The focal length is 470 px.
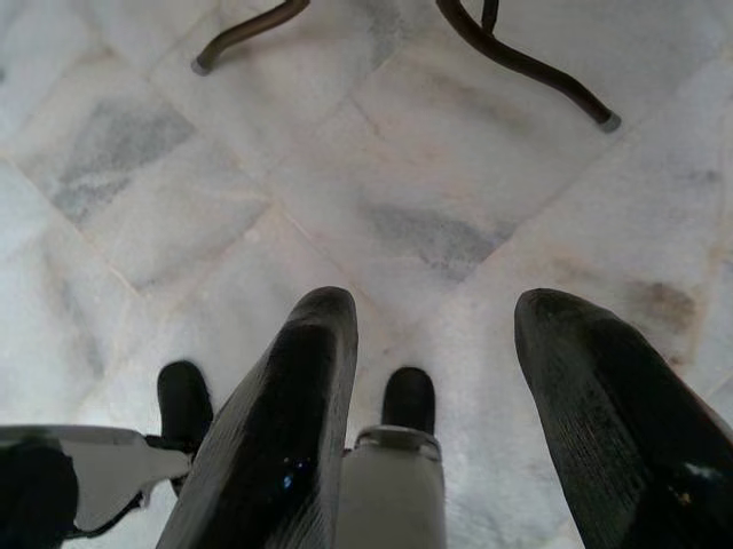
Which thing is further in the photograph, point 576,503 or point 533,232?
point 533,232

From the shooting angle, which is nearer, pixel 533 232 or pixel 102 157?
pixel 533 232

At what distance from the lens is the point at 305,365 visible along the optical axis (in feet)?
0.209

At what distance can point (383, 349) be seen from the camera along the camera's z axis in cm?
65.4

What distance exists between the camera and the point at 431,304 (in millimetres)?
654

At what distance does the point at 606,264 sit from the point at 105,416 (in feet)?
2.490

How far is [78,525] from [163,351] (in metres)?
0.342

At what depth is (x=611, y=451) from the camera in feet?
0.201

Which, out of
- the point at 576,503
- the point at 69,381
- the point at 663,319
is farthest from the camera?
the point at 69,381

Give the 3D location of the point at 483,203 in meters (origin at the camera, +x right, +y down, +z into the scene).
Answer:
(0.171, -0.096, 0.664)

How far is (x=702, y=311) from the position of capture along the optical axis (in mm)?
618

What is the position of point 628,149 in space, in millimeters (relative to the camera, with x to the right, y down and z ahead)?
(375, -171, 651)

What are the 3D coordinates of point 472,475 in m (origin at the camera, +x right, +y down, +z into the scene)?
(0.143, 0.276, 0.614)

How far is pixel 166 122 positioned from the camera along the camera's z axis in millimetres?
745

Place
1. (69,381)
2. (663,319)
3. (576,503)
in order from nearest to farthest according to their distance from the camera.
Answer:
(576,503) → (663,319) → (69,381)

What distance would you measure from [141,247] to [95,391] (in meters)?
0.228

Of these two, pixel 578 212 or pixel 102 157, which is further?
pixel 102 157

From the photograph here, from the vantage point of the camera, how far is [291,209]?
697 millimetres

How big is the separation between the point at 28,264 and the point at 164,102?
34.2 cm

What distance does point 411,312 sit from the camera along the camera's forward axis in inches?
25.83

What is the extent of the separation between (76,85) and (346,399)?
3.017 feet

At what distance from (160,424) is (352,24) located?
0.680 m

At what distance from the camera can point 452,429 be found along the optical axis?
2.053 ft
